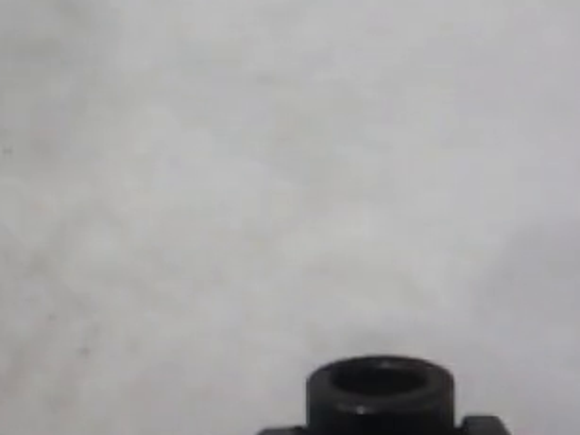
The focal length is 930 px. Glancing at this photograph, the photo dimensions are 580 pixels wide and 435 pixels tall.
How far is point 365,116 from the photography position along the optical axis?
177 millimetres

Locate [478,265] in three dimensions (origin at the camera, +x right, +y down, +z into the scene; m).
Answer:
(0.037, 0.009, 0.179)

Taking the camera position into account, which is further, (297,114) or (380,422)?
(297,114)

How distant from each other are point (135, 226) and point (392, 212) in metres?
0.051

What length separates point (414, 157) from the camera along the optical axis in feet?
0.583

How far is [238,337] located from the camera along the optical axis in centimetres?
18.7

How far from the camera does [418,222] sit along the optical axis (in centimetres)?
17.9

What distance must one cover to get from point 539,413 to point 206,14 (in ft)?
0.333

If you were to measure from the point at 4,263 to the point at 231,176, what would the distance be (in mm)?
49

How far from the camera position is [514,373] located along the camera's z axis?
7.14 inches

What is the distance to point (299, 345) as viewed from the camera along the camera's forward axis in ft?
0.610

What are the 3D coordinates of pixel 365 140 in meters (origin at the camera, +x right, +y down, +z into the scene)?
(0.015, -0.015, 0.178)

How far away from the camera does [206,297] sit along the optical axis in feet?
0.613

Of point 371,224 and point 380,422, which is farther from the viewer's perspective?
point 371,224

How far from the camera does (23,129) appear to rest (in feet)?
0.610

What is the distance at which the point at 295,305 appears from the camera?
185 millimetres

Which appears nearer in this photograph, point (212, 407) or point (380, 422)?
point (380, 422)

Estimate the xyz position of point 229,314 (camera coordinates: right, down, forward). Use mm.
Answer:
(-12, 19, 187)

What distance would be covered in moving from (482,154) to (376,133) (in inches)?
0.82
